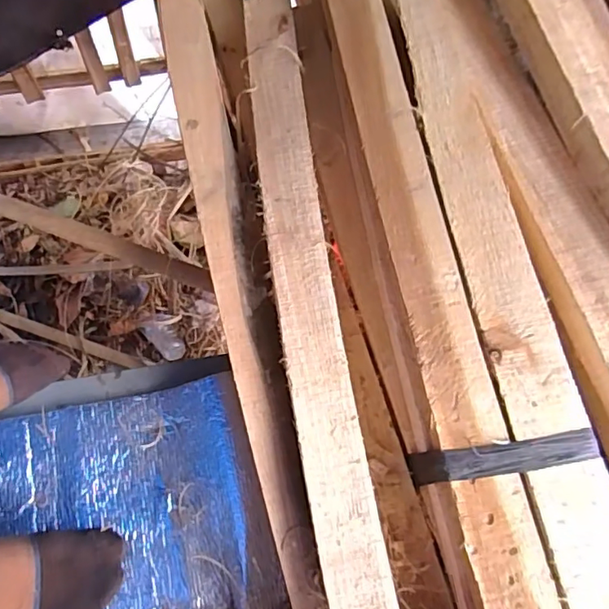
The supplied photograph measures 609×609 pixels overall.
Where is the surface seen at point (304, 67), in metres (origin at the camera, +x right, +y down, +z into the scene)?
(-0.006, -0.240, 0.581)

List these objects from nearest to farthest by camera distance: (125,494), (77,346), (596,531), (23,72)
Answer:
(596,531) < (125,494) < (23,72) < (77,346)

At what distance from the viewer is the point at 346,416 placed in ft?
1.445

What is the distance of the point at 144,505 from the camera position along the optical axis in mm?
503

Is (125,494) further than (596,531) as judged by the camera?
Yes

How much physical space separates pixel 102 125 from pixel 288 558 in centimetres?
126.3

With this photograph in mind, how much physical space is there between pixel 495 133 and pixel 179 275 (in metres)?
0.337

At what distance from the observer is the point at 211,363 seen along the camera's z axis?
56.9 cm

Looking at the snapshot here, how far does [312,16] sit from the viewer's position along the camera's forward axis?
1.988ft

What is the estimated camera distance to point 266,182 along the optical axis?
1.670 ft

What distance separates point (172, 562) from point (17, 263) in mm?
752

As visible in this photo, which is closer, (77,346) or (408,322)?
(408,322)

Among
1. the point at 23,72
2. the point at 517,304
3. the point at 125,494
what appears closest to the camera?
the point at 517,304

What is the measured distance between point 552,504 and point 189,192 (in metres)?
0.926

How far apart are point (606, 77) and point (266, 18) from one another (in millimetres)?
309

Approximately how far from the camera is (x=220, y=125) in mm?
538

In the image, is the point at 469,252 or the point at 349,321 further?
the point at 349,321

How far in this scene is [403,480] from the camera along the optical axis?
45.9 centimetres

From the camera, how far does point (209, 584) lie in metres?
0.483

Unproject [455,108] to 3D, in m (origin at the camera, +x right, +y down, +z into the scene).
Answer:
(0.123, -0.166, 0.511)

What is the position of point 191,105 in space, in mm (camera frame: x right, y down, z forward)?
(-115, -194, 536)

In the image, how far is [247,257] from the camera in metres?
0.511

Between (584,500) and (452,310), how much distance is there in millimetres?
157
